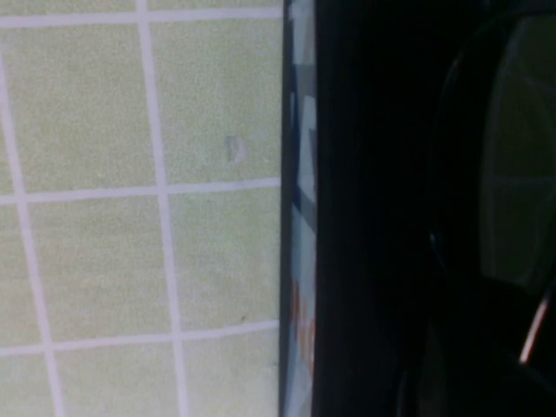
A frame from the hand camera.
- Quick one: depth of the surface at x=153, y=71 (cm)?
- 14.4 centimetres or so.
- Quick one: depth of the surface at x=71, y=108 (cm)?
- 14.4 centimetres or so.
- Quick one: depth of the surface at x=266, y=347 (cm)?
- 17.0 centimetres or so.
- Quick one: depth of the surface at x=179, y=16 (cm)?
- 14.1 centimetres or so.
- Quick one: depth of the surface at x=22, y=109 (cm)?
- 14.3 centimetres or so.
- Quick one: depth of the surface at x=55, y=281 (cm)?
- 15.6 centimetres or so.
